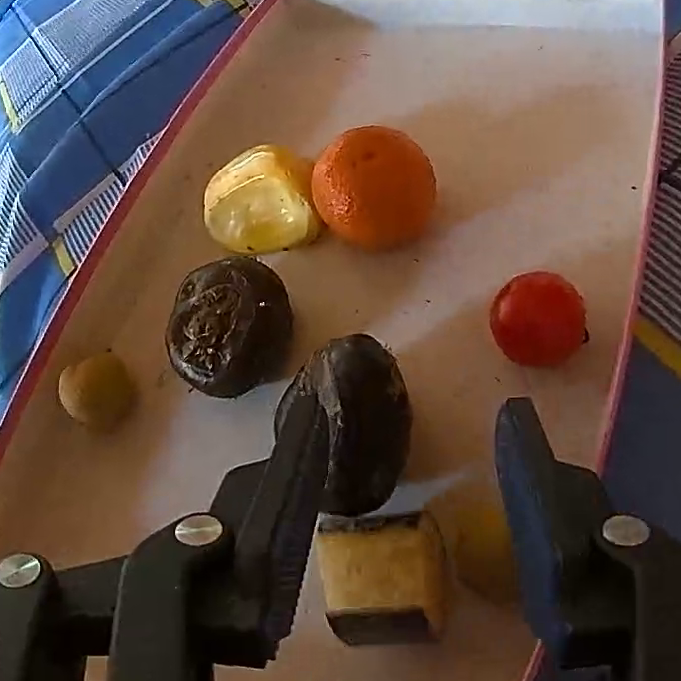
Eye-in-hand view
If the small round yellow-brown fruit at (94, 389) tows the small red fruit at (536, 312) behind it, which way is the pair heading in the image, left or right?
left
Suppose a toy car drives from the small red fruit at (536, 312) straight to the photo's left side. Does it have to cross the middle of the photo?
yes
